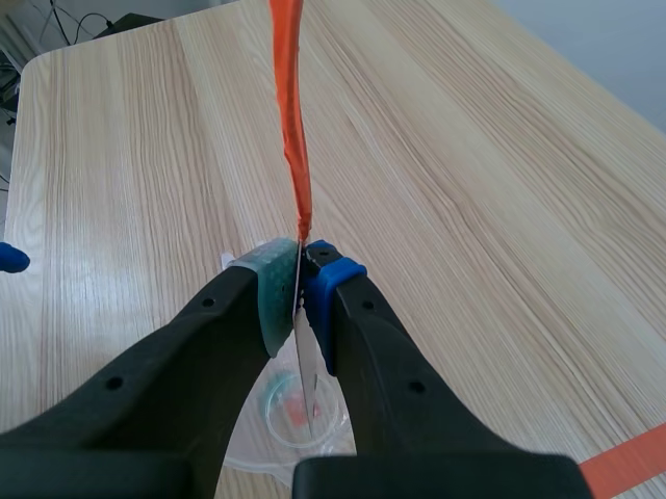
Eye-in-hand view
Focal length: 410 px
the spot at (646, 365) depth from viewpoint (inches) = 10.7
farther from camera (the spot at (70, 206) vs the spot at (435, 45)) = spot at (435, 45)
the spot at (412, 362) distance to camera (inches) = 2.8
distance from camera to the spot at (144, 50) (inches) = 20.7
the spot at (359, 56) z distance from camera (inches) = 19.3
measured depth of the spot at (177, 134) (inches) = 17.0
